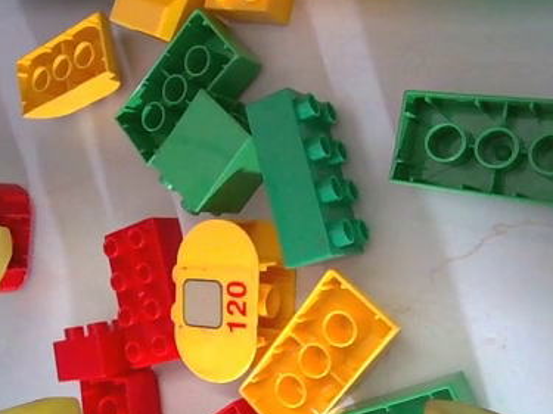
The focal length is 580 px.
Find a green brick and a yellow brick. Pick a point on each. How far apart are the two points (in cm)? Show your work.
Green brick: pixel (544, 152), depth: about 17.8 cm
Yellow brick: pixel (338, 330), depth: about 21.2 cm
Difference across the image: about 8.5 cm
Depth difference = 21.2 - 17.8 = 3.4 cm
Total distance = sqrt(difference across the image^2 + depth difference^2) = sqrt(8.5^2 + 3.4^2) = 9.2 cm
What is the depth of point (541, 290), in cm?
19.2
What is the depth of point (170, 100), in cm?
25.1
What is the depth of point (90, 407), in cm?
27.4
